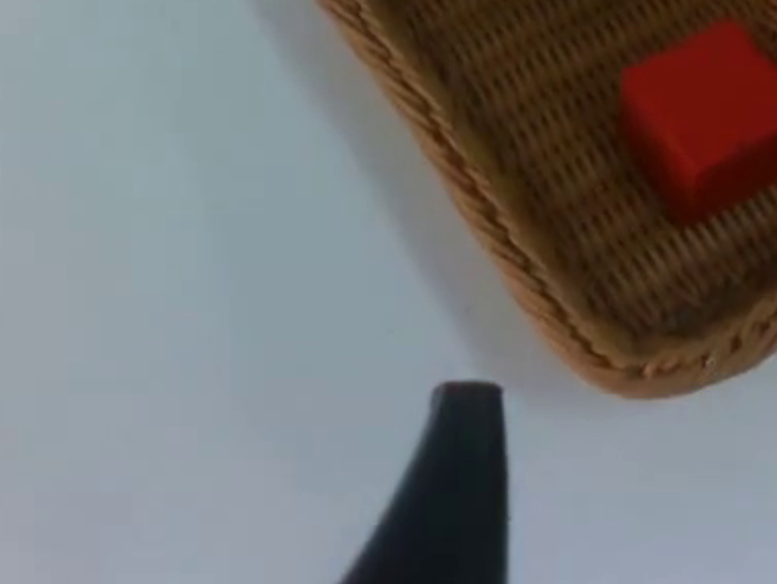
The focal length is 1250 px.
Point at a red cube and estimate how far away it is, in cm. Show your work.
Position in the image: (714, 119)
Endpoints: (671, 49), (758, 190)
Apparent size = sqrt((758 - 671)^2 + (190 - 49)^2) = 166 px
True size ≈ 6.4 cm
Depth = focal length * true size / apparent size = 1250 * 6.4 / 166 = 48.2 cm
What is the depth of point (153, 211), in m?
0.51
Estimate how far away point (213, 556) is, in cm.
44.0
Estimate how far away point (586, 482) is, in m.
0.45
